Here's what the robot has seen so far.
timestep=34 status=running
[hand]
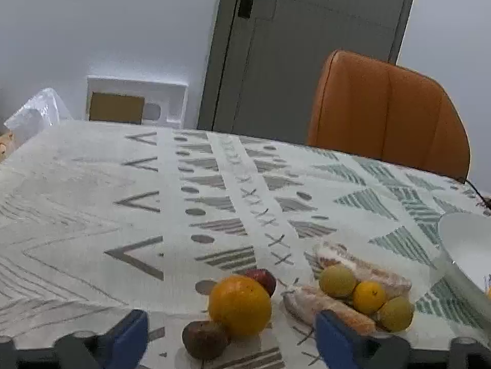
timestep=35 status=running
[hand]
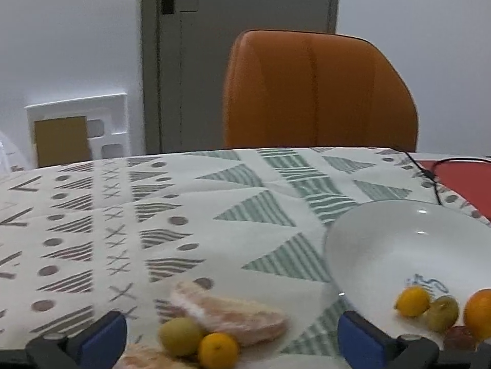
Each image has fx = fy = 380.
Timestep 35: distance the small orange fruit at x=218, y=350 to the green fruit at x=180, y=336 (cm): 2.8
